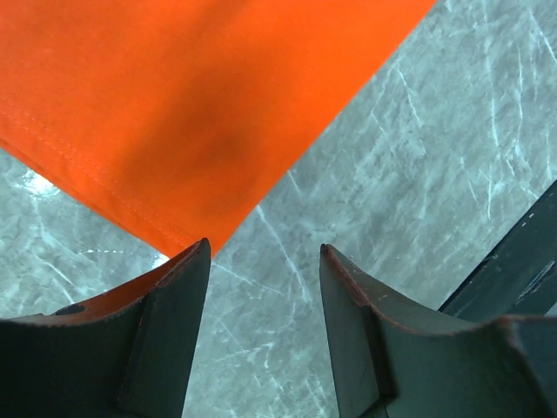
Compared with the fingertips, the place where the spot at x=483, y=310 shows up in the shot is lower.
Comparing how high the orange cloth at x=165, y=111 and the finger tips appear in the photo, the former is higher.
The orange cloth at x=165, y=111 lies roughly 4.1 inches from the fingertips.
